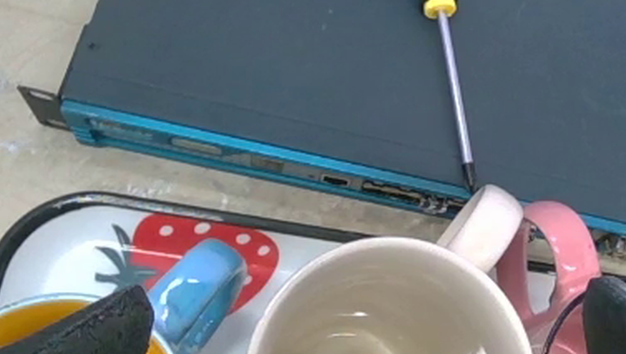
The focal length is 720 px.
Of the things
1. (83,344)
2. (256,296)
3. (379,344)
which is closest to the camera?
(83,344)

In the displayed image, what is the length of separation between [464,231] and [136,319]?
0.138m

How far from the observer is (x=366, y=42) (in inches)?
14.55

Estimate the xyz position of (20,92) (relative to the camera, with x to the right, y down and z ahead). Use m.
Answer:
(-0.137, -0.040, 0.359)

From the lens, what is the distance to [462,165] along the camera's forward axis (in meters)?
0.349

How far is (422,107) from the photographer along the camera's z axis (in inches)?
14.15

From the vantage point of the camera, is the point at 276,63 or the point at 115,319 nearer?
the point at 115,319

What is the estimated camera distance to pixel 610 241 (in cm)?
35.8

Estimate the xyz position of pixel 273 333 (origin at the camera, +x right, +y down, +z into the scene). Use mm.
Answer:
(-12, 50, 233)

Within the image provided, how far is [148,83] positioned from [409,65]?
129mm

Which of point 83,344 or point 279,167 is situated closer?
point 83,344

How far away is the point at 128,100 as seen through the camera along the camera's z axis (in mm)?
349

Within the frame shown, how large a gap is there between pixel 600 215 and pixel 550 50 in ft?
0.312

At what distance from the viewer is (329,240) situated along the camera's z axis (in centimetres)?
37.0

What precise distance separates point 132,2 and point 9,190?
0.111 metres

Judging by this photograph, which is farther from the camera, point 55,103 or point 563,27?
point 563,27

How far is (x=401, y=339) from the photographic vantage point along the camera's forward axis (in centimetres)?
31.6

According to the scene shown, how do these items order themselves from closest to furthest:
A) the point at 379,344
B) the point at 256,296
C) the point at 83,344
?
1. the point at 83,344
2. the point at 379,344
3. the point at 256,296

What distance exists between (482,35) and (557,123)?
0.205 feet

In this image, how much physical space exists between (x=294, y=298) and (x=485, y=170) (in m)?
0.155

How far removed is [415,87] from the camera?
36.3cm

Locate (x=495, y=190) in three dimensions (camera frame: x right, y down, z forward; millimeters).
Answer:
(69, 5, 261)

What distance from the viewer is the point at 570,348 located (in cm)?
25.0
